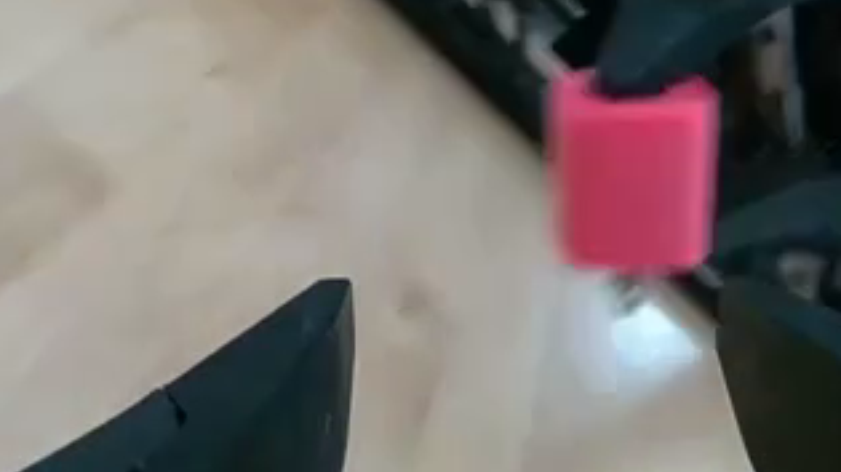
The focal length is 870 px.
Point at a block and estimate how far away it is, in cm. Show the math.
Pixel: (634, 174)
Endpoints: (632, 97), (632, 276)
Size in pixels = 276 - 97 = 179 px
Real size ~ 4.1 cm
Distance from the camera = focal length * real size / size in pixels = 870 * 4.1 / 179 = 19.9 cm
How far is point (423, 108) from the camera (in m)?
0.494
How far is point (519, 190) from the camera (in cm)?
51.6
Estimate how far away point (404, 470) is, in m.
0.302
